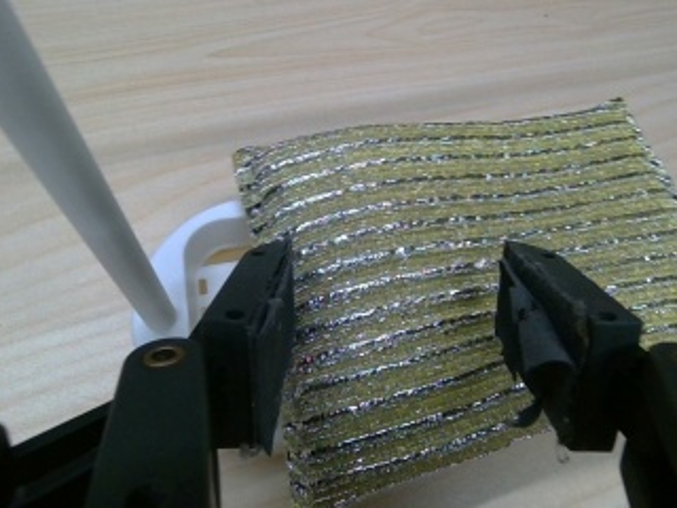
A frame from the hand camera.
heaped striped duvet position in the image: Can't see any heaped striped duvet.
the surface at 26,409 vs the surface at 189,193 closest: surface at 26,409
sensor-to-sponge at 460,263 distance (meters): 0.10
